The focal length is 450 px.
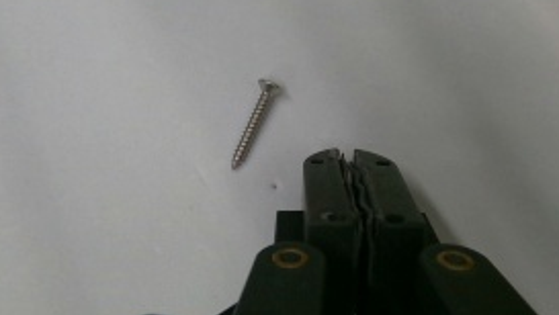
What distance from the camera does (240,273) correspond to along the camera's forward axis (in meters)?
0.11

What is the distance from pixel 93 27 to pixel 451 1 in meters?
0.10

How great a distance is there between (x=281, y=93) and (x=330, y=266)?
0.06 m

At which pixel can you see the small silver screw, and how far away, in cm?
[252,123], 12.0 cm

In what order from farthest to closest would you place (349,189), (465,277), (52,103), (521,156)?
(52,103)
(521,156)
(349,189)
(465,277)

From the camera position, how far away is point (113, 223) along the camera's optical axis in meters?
0.12

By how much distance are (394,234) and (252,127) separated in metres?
0.06

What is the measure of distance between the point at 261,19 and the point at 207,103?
0.03 meters

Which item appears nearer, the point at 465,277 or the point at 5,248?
the point at 465,277

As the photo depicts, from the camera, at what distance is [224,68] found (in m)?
0.13

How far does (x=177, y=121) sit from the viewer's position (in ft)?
0.41

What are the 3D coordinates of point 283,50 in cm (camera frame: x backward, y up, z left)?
(-12.5, 3.0, -0.1)

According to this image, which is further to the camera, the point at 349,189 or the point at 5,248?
the point at 5,248

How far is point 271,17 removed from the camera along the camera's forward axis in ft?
0.42

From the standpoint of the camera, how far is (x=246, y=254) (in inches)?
4.43

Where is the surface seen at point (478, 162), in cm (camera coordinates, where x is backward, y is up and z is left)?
(-11.0, -0.1, -5.0)

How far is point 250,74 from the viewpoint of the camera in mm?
125

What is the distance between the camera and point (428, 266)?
0.07 metres
